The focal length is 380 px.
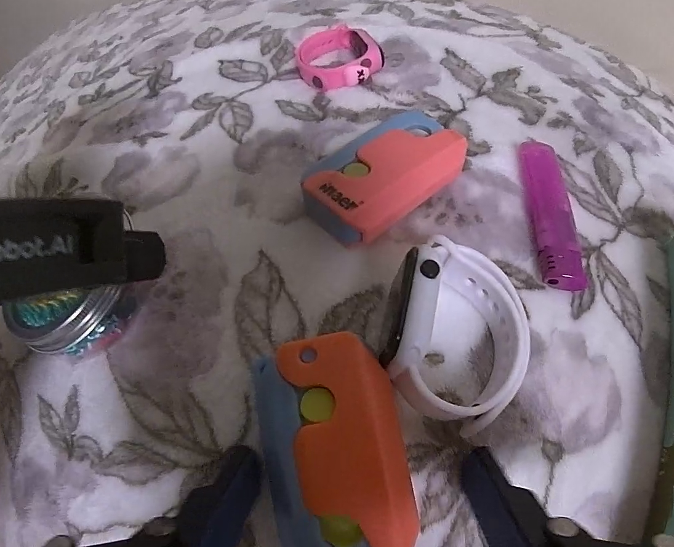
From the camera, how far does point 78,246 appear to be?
0.07 meters

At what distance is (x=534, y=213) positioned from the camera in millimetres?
150

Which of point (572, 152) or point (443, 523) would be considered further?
point (572, 152)

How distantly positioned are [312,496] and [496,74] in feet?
0.84

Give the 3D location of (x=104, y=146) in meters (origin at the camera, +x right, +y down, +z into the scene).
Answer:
(-0.148, -0.090, 0.203)

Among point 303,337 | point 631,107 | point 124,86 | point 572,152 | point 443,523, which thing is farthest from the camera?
point 124,86

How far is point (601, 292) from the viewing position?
135 mm

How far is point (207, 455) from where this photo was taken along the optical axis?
0.12m

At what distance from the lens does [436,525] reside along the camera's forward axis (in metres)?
0.10

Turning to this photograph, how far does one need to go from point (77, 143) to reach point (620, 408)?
349mm

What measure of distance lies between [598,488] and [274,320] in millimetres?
138

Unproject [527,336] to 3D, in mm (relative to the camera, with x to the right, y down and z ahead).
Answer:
(62, 19, 112)

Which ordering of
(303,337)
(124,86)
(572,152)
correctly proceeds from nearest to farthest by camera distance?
(303,337) → (572,152) → (124,86)

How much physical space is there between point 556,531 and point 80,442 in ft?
0.55

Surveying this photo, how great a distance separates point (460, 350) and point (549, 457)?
0.169ft

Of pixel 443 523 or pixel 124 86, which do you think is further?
pixel 124 86

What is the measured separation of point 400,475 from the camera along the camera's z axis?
92 millimetres

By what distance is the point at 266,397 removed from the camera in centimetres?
10.9

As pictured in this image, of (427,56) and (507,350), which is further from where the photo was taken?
(427,56)

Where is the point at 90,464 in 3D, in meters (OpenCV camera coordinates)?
(-0.101, 0.069, 0.113)

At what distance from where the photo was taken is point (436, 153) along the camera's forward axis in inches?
5.84

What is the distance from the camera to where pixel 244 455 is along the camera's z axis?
10.0 cm

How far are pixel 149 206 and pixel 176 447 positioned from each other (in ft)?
0.38
